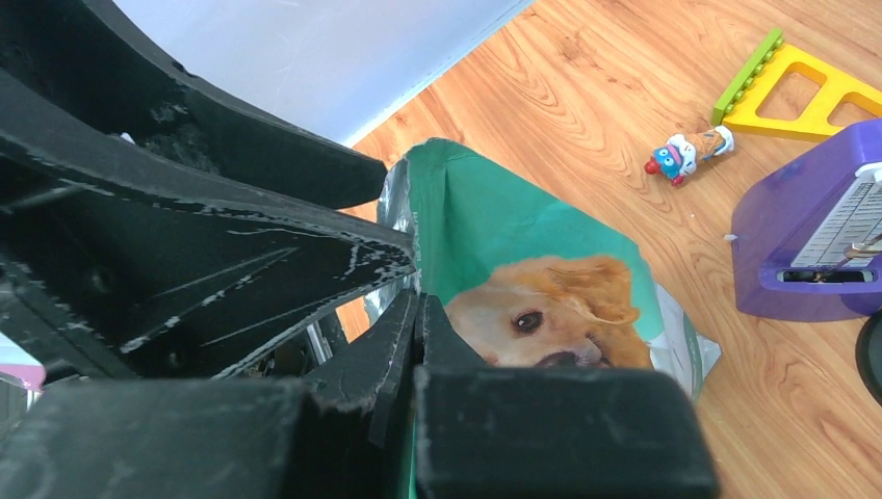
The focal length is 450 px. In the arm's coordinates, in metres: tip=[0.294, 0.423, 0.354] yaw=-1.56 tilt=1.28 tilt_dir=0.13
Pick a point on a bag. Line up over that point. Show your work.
Bag: pixel (482, 229)
Going straight down, the gripper lands at: (567, 382)
Offset right in the picture ≈ 0.019 m (as if seen from straight overhead; perspective puts the point's pixel left of the landing spot)
Offset up in the picture ≈ 0.029 m
Picture right, in the arm's axes = (cos(yaw), sin(yaw)) = (cos(-1.56), sin(-1.56)) = (0.011, -1.000)
Picture up, in the arm's axes = (-sin(yaw), cos(yaw)) = (1.000, 0.011)
Move = offset right × picture right + offset up × picture up = 0.019 × (0.011, -1.000) + 0.029 × (1.000, 0.011) = (0.029, -0.019) m
New position = tip + move = (0.294, 0.423) + (0.029, -0.019) = (0.323, 0.404) m
Length of the move = √(0.029² + (-0.019)²) = 0.035 m
Lined up before moving (within 0.02 m)? 0.035 ≥ 0.02, so no
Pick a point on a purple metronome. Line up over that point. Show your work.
Purple metronome: pixel (806, 217)
Going straight down, the gripper lands at: (567, 382)
Offset right in the picture ≈ 0.176 m
Offset up in the picture ≈ 0.079 m
Picture right, in the arm's axes = (cos(yaw), sin(yaw)) = (cos(-1.56), sin(-1.56)) = (0.011, -1.000)
Picture up, in the arm's axes = (-sin(yaw), cos(yaw)) = (1.000, 0.011)
Move = offset right × picture right + offset up × picture up = 0.176 × (0.011, -1.000) + 0.079 × (1.000, 0.011) = (0.081, -0.175) m
New position = tip + move = (0.294, 0.423) + (0.081, -0.175) = (0.375, 0.248) m
Length of the move = √(0.081² + (-0.175)²) = 0.193 m
Lined up before moving (within 0.02 m)? 0.193 ≥ 0.02, so no
